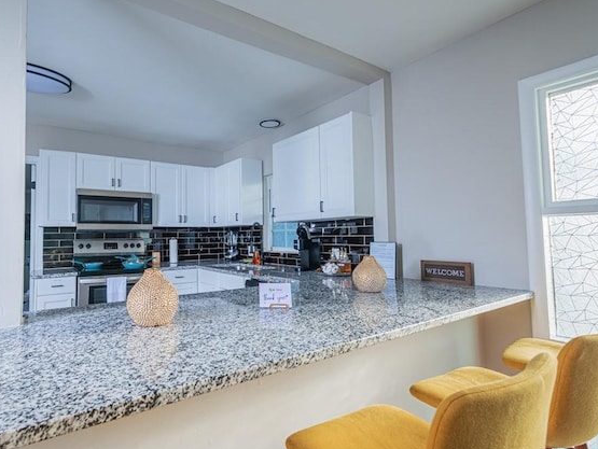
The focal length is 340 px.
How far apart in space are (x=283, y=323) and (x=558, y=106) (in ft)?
6.16

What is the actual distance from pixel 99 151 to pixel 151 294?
3498 mm

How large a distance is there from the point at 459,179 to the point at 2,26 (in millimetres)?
2432

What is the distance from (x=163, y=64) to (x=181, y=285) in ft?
7.79

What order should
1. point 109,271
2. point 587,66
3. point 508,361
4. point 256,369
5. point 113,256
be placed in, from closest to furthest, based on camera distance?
point 256,369
point 508,361
point 587,66
point 109,271
point 113,256

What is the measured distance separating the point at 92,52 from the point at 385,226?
2.39 meters

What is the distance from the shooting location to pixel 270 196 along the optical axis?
4.08 m

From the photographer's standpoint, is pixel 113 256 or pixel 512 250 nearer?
pixel 512 250

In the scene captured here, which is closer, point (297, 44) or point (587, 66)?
point (587, 66)

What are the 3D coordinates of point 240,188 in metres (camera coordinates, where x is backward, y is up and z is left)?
(-3.98, 0.41, 0.69)

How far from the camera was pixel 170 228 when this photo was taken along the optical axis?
452cm

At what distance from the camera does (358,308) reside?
1.52 m

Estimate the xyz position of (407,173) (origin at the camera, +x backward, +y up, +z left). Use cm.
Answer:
(-259, 37, -80)

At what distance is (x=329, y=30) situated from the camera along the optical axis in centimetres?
210

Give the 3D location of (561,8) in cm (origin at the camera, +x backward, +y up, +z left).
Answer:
(-184, 112, -135)

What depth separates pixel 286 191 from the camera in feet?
10.6

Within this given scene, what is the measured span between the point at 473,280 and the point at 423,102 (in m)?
1.25

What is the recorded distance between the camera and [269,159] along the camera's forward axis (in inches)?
159

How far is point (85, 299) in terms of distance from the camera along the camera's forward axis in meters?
3.22

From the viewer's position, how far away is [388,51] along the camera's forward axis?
2374 millimetres

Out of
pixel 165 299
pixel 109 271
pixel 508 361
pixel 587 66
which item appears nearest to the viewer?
pixel 165 299

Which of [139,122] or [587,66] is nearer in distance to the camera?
[587,66]

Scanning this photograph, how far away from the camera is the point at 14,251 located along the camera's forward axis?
1235 mm
